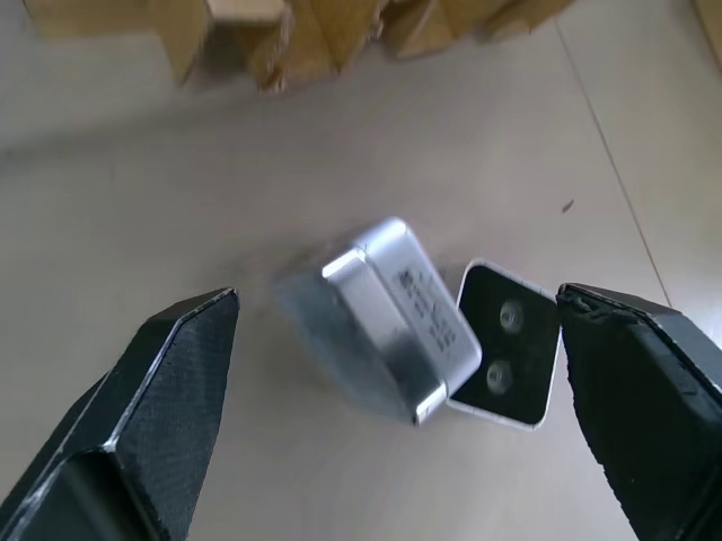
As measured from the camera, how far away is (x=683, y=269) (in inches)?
8.83

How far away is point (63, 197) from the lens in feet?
0.353

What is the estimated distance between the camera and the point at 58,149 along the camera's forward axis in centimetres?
10.9

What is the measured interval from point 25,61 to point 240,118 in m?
0.053

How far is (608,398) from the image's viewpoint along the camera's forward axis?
0.255 feet

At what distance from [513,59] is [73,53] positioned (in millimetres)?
163

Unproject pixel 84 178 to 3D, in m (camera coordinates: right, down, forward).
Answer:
(-0.068, -0.023, 0.110)

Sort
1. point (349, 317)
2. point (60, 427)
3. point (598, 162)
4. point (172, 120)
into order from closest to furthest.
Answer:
point (60, 427), point (349, 317), point (172, 120), point (598, 162)

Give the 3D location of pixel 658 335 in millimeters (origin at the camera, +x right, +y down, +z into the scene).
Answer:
(47, 10, 68)

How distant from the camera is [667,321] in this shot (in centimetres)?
7.0

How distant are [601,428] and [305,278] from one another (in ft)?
0.217

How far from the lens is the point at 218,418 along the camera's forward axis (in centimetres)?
8.8

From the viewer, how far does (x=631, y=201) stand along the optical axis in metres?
0.213

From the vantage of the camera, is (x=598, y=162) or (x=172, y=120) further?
(x=598, y=162)

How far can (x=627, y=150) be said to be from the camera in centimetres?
21.7

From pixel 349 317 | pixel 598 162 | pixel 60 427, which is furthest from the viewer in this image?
pixel 598 162

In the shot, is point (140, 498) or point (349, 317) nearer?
point (140, 498)

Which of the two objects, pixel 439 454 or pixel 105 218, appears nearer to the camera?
pixel 105 218

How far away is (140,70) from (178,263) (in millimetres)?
54

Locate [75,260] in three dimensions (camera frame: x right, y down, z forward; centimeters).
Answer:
(-6.8, -0.2, 10.6)

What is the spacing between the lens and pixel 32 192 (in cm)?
10.5

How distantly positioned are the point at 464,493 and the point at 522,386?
0.126 feet

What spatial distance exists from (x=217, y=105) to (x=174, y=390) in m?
0.089
